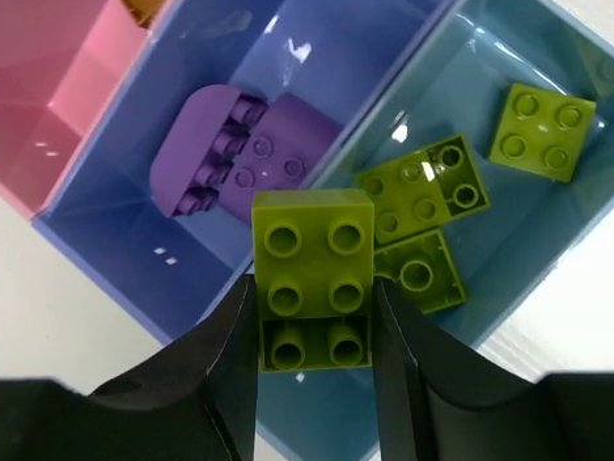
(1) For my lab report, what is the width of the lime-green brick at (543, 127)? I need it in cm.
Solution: 3.2 cm
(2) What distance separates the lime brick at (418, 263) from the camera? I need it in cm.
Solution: 21.0 cm
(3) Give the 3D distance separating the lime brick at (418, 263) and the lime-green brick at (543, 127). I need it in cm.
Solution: 7.1 cm
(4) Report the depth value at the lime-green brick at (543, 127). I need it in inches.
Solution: 7.6 in
